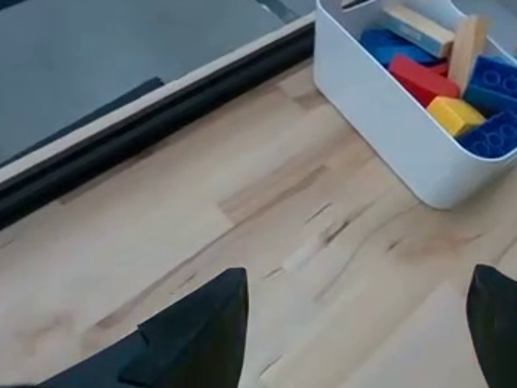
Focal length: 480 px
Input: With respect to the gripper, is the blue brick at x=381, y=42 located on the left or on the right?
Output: Right
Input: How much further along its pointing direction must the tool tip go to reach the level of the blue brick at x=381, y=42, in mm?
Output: About 359 mm
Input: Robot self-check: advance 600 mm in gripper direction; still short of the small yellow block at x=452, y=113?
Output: No
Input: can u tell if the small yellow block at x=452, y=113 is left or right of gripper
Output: Right
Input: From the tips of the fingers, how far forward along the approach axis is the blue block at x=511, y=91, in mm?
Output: About 281 mm
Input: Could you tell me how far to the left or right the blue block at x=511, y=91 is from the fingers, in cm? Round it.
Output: Right: 14 cm
